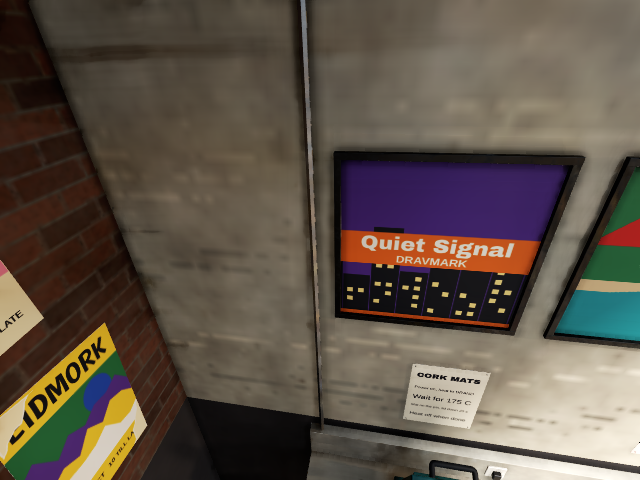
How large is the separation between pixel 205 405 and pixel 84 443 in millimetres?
716

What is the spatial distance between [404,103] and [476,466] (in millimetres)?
1692

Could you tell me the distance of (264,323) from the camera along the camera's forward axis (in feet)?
4.455

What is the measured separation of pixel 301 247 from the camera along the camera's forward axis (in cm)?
112.4

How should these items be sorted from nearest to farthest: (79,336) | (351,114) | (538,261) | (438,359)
(351,114) < (538,261) < (79,336) < (438,359)

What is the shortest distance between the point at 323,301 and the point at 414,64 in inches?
32.77

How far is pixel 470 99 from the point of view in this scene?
31.66 inches

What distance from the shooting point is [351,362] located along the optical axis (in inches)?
54.78

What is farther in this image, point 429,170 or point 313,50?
point 429,170

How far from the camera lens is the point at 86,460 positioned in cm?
114.3

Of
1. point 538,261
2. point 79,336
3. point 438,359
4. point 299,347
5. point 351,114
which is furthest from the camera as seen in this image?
point 299,347

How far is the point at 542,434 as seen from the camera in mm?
1421

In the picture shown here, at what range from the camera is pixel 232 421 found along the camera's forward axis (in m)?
1.829

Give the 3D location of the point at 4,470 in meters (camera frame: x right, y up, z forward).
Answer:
(-0.863, -0.631, 0.881)

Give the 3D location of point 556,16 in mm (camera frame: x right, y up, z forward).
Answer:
(511, 483, 696)

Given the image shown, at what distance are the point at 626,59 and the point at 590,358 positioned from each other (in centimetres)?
98.4

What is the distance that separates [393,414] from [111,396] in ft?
3.972

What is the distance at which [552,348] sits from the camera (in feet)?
3.822

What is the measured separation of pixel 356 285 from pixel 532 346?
26.86 inches

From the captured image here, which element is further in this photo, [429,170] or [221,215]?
[221,215]

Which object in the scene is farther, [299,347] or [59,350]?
[299,347]

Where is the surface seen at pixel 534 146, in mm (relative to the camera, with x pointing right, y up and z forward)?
(556, 242, 834)

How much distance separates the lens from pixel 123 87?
93.9 cm
